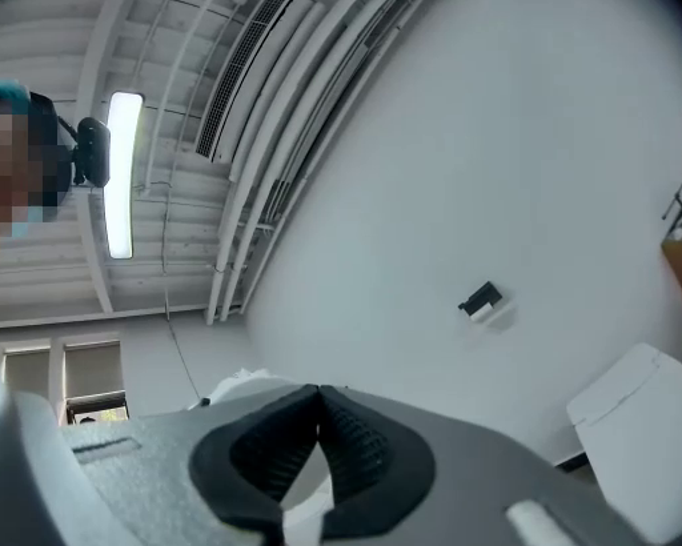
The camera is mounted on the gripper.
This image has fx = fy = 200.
In terms of distance to the camera, between the surface at (325,346) and the surface at (192,257) the larger belongs to the surface at (192,257).
The distance between the camera and the surface at (384,384) comes out to 1.24 meters.
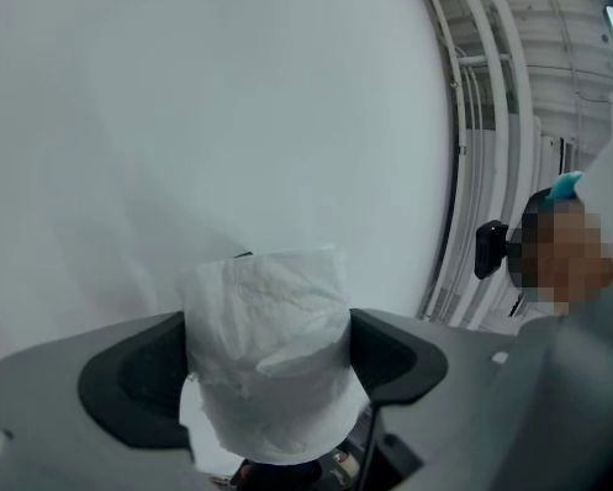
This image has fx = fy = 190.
In terms of distance to the camera, between the surface at (305,104) and the surface at (181,202) the larger belongs to the surface at (305,104).
The distance between the camera and the surface at (322,121) comes out to 0.28 meters.
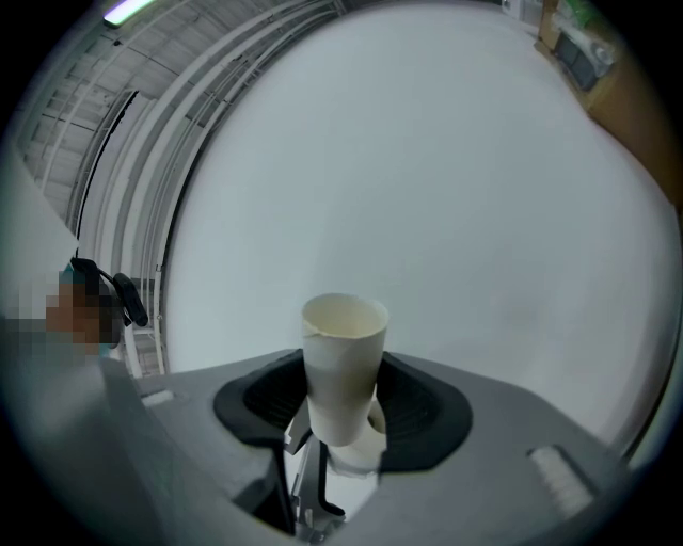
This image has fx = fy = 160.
In terms of distance to the camera, between the surface at (445,344) and the surface at (287,286) the larger belongs to the surface at (287,286).
The distance between the camera and the surface at (195,237) comes out to 0.63 meters.
